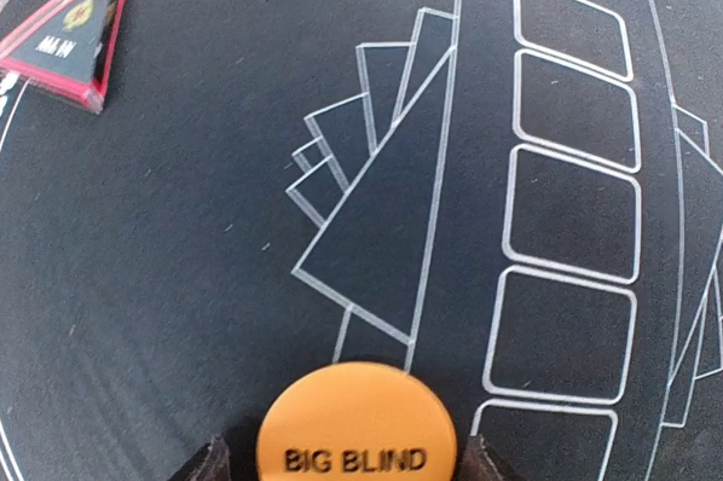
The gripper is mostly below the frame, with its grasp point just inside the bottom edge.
What's the along-axis gap between the gripper tips and the red triangle marker? Use millimetres.
Answer:
about 66 millimeters
Lateral shift needed to align the end effector with the orange button disc? Use millimetres.
Answer:
3 millimeters right
Which way is the red triangle marker from the fingertips, left or right, and how far? Use millimetres.
Answer:
99 millimeters left
